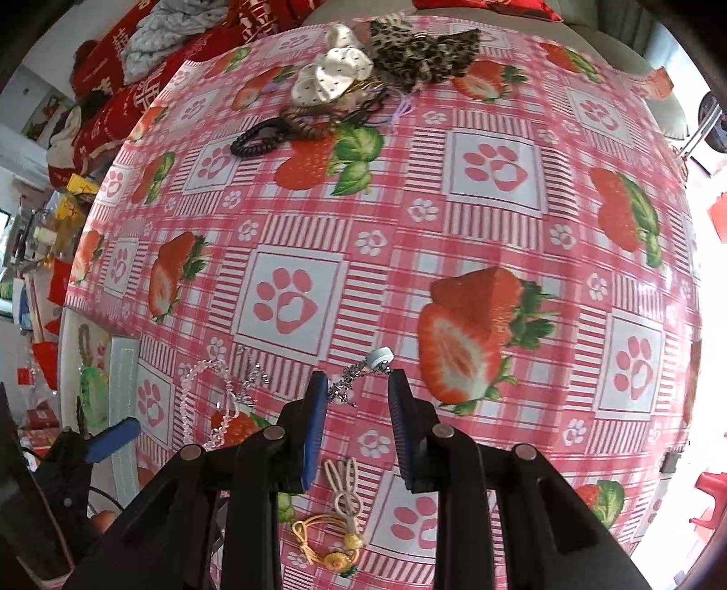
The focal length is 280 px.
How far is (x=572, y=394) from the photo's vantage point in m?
0.129

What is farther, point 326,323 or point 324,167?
point 324,167

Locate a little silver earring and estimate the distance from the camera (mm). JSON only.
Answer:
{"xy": [347, 376], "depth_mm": 137}

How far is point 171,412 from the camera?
0.194 metres

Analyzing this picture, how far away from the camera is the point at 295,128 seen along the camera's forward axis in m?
0.196

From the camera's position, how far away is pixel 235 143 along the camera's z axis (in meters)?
0.215

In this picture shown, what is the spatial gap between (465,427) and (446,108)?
0.794ft

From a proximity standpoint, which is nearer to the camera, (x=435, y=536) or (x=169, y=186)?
(x=435, y=536)

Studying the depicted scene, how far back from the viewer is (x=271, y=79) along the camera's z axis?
243 mm

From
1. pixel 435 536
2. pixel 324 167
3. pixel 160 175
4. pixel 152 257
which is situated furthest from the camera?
pixel 160 175

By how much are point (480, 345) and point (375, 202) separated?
11.4 centimetres

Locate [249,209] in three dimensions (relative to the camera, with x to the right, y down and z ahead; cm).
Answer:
(-8.7, -8.2, 20.5)

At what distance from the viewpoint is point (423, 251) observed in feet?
0.551

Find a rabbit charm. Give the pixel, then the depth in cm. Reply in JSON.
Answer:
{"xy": [345, 490], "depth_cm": 15.1}

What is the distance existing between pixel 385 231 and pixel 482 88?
7.12 inches

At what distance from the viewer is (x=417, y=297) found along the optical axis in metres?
0.164

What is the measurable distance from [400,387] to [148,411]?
0.249 meters

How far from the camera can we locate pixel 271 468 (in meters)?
0.065

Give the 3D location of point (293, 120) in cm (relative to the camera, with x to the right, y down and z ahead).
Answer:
(-5.2, -15.8, 18.9)
